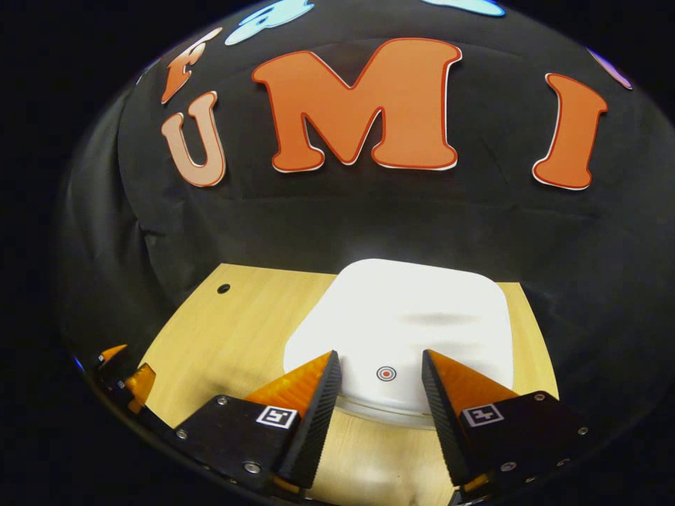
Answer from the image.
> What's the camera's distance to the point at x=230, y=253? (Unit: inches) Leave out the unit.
30.9
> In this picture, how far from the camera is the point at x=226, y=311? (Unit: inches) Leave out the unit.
24.7
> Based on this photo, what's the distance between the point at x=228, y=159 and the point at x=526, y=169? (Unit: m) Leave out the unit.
0.616
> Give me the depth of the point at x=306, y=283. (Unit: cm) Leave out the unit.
69.0
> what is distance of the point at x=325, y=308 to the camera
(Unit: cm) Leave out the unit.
23.8
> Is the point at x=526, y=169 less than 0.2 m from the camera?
No.
